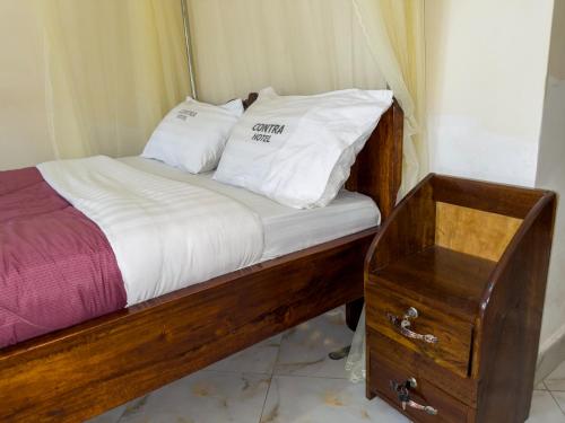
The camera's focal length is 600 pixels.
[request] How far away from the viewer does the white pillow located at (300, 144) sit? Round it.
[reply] 197 centimeters.
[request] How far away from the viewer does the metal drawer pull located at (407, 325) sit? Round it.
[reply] 168 centimeters.
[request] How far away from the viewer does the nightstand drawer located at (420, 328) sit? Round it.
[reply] 166 centimeters.
